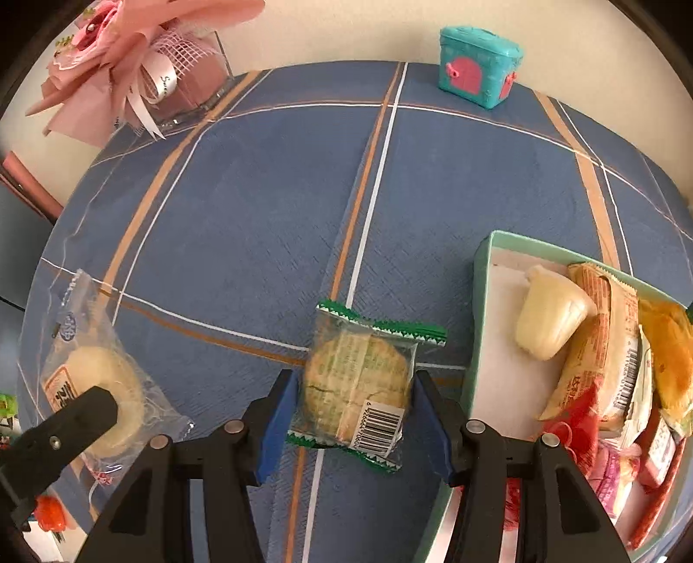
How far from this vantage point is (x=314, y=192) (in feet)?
0.571

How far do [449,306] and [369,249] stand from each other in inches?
2.26

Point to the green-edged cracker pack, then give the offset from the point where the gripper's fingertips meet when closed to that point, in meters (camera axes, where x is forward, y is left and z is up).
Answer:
[360, 381], offset (-0.019, -0.003, 0.004)

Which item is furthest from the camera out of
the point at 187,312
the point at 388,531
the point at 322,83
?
the point at 322,83

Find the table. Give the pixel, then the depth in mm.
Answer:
(269,208), 174 mm

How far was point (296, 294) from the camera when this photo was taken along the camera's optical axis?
0.500 ft

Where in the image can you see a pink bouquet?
(130, 69)

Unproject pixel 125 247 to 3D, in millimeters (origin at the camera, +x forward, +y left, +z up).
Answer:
(186, 220, 56)

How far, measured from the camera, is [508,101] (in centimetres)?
20.7

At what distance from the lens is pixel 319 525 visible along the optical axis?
109 mm

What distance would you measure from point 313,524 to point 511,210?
0.236m

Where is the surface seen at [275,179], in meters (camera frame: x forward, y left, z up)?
(0.182, 0.058, 0.096)

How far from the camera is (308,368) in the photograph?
116 millimetres

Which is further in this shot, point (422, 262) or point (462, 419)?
point (422, 262)

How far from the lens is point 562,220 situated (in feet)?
0.491

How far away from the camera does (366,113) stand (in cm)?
19.9

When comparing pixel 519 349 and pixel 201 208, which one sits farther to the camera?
pixel 201 208

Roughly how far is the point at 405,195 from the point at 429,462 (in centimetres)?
16.2

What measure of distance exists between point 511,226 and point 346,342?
135mm

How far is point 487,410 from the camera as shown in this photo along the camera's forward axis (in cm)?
11.9
